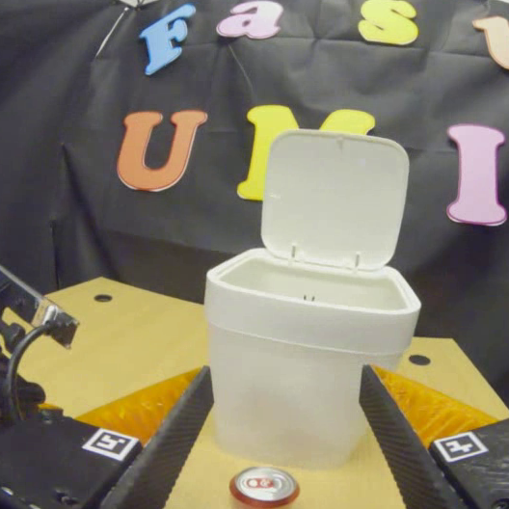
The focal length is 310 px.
Q1. How wide is the lid seen at (337,173), so I know how far to open the claw, in millimetres? Format: JSON
A1. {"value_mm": 193}

Q2. distance camera the lid seen at (337,173)
[millimetres] Format: JSON
A2. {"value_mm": 404}

Q3. Quick one: depth of the white desktop bin, in millimetres? Format: JSON
A3. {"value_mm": 243}

